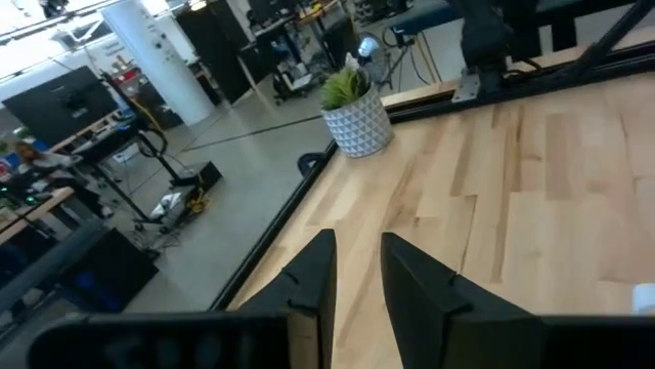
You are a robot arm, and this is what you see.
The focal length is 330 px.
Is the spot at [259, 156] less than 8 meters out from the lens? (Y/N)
Y.

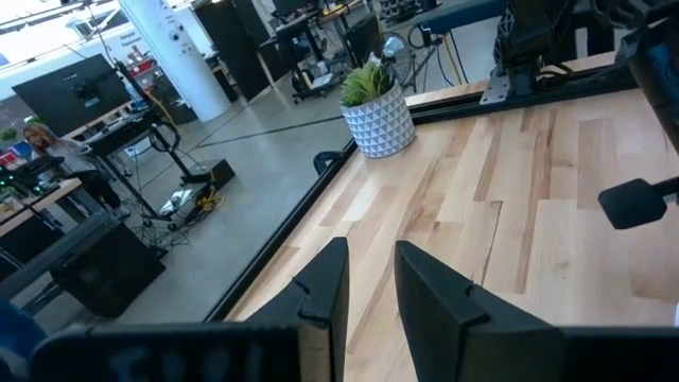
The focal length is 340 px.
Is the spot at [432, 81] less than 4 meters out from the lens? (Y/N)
Y.

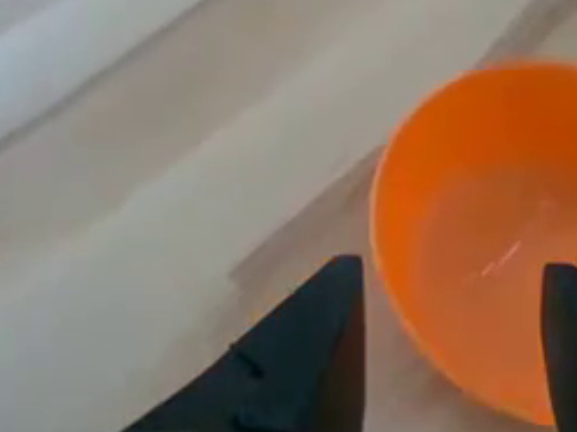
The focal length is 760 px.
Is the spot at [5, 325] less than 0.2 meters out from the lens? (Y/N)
N.

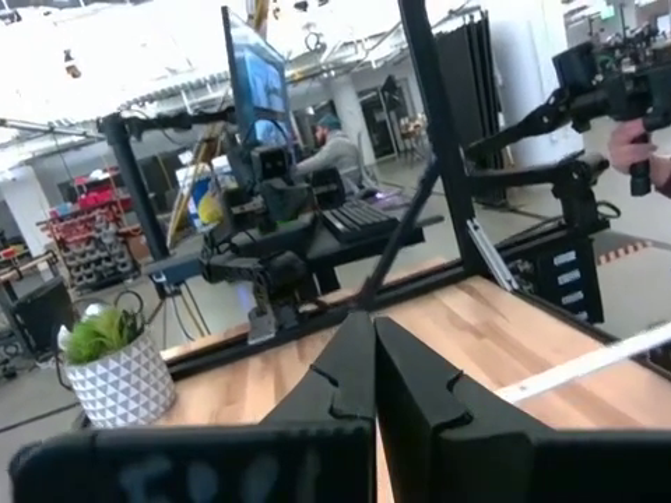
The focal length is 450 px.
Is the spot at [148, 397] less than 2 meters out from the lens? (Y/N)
Y.

